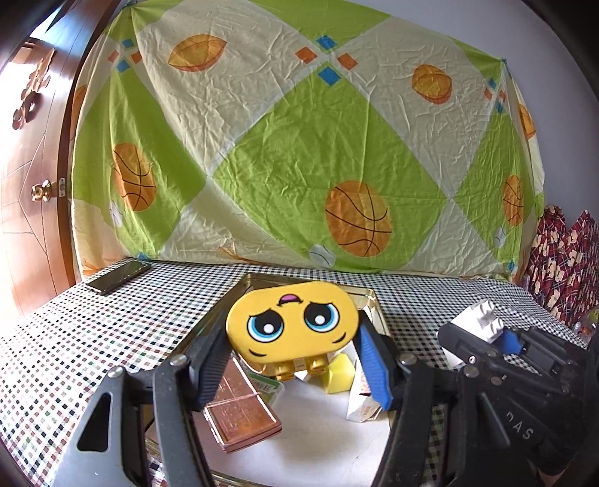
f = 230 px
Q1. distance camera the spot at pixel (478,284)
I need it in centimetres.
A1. It's 47.3 centimetres away.

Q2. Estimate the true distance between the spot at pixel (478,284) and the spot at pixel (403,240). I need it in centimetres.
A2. About 28.1 centimetres.

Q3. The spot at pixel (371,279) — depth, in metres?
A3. I'd estimate 0.494 metres.

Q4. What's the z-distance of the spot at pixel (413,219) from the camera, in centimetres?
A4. 46.3 centimetres.

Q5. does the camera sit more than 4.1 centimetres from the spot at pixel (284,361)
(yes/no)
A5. Yes.

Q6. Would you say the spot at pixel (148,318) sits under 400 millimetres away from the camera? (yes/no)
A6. Yes.

